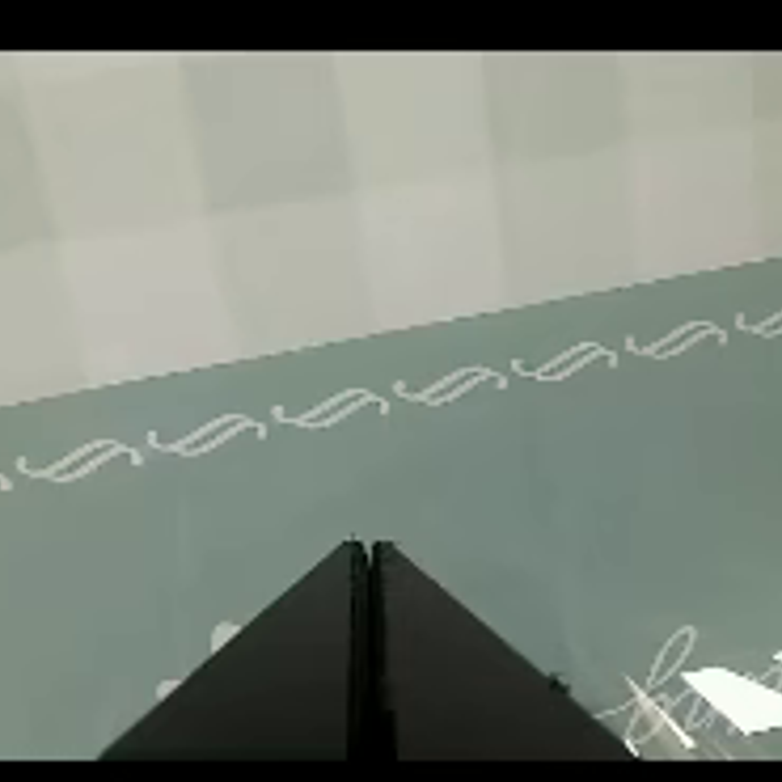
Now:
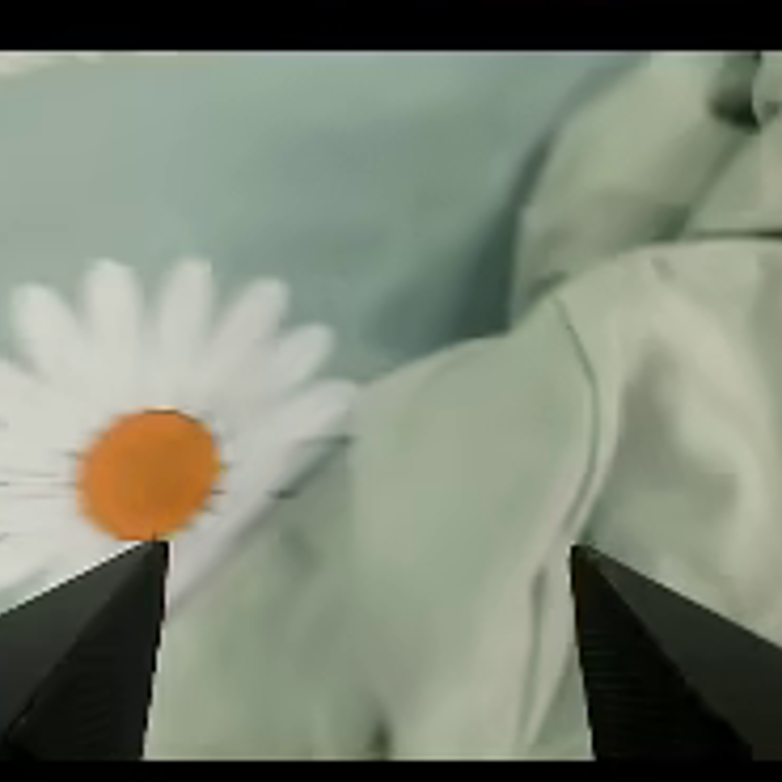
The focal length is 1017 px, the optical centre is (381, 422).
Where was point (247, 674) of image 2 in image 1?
out of view
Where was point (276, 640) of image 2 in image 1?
out of view
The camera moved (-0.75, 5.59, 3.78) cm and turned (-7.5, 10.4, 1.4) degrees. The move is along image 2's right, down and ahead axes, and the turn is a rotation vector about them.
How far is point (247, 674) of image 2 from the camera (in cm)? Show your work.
Match in image 1: out of view, so can't triangulate
Depth by eye: about 30.7 cm
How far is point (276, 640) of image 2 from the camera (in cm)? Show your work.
Match in image 1: out of view, so can't triangulate
Depth by eye: about 30.7 cm
